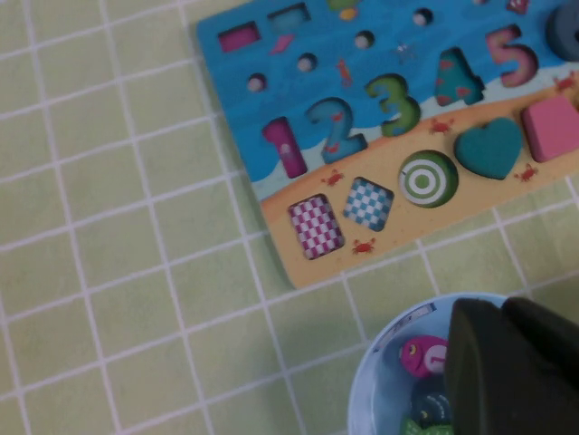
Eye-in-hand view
Say how far the teal heart at <487, 149> is from the board at <386, 120>. Give it in cm.
6.1 cm
Edge to edge, how wide is the teal heart? Give it in cm.
3.3 cm
